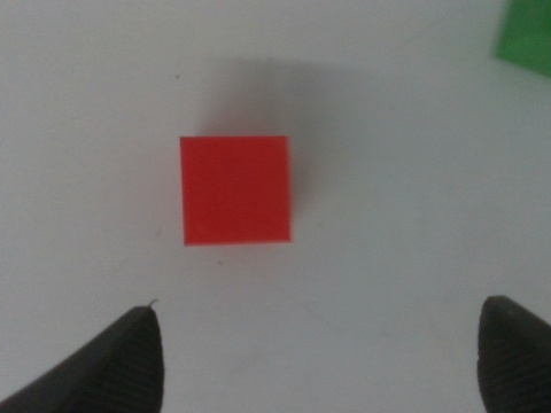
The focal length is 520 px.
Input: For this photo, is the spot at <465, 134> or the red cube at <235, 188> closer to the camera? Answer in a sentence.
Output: Looking at the spot at <465, 134> and the red cube at <235, 188>, the camera sits closer to the red cube at <235, 188>.
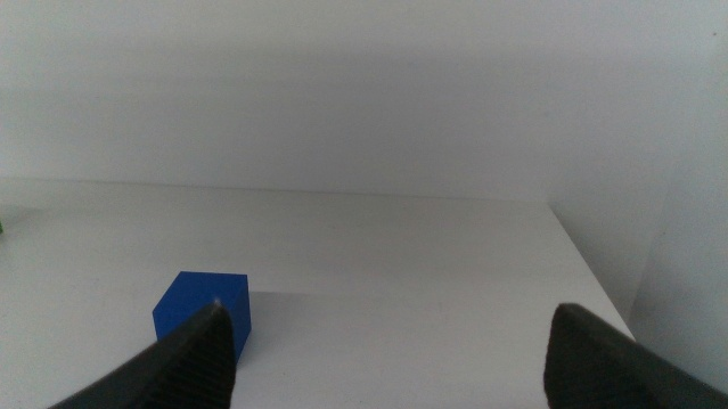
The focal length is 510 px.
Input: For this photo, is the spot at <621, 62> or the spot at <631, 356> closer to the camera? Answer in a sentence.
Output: Looking at the spot at <621, 62> and the spot at <631, 356>, the camera sits closer to the spot at <631, 356>.
